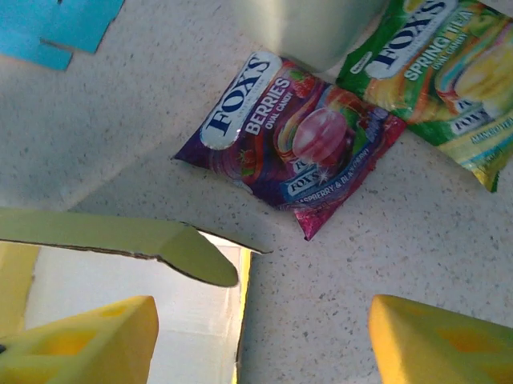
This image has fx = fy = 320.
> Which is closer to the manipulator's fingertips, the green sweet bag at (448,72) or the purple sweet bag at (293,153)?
The purple sweet bag.
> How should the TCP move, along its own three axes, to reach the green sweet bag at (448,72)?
Right: 0.150 m, then up: 0.051 m, then forward: 0.198 m.
